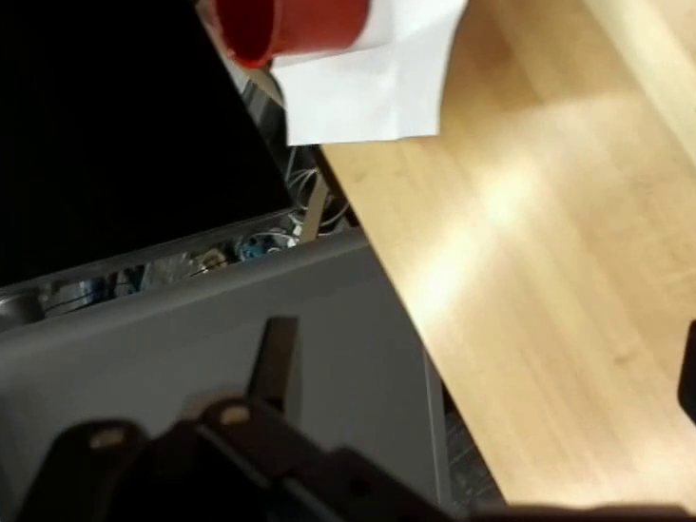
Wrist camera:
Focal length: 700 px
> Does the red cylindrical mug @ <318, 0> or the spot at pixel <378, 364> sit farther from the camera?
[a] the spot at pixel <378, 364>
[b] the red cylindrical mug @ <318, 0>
a
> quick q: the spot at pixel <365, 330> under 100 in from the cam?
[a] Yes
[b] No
a
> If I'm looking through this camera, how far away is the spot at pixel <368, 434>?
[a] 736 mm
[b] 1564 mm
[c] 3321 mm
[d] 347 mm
b
